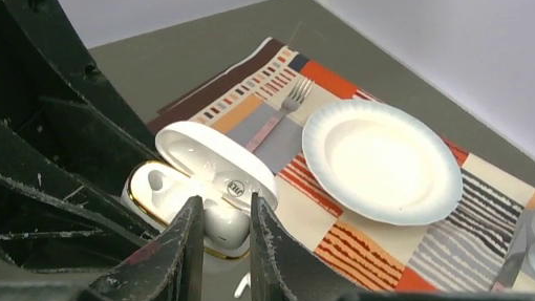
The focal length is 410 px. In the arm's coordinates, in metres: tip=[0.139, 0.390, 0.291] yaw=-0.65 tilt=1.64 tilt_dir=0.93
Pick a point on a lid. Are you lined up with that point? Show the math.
Lid: pixel (191, 146)
Spot straight below the gripper: (228, 208)
Gap right in the image ≈ -0.016 m
Gap up in the image ≈ 0.019 m
Image right, in the arm's axes = (cos(yaw), sin(yaw)) = (cos(-0.65), sin(-0.65)) = (0.796, -0.605)
Image up, in the arm's axes = (-sin(yaw), cos(yaw)) = (0.605, 0.796)
Move = gap right × image right + gap up × image up = -0.016 × (0.796, -0.605) + 0.019 × (0.605, 0.796) = (-0.001, 0.025) m
New position = tip + move = (0.139, 0.390) + (-0.001, 0.025) = (0.138, 0.415) m
Length of the move = √((-0.001)² + 0.025²) = 0.025 m
Lined up (within 0.02 m)? 0.025 ≥ 0.02, so no
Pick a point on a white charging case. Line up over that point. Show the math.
White charging case: pixel (210, 167)
Spot straight below the gripper: (228, 208)
Gap right in the image ≈ -0.009 m
Gap up in the image ≈ 0.016 m
Image right, in the arm's axes = (cos(yaw), sin(yaw)) = (cos(-0.65), sin(-0.65)) = (0.796, -0.605)
Image up, in the arm's axes = (-sin(yaw), cos(yaw)) = (0.605, 0.796)
Move = gap right × image right + gap up × image up = -0.009 × (0.796, -0.605) + 0.016 × (0.605, 0.796) = (0.003, 0.018) m
New position = tip + move = (0.139, 0.390) + (0.003, 0.018) = (0.142, 0.408) m
Length of the move = √(0.003² + 0.018²) = 0.018 m
Lined up to begin with (within 0.02 m)? 0.018 < 0.02, so yes
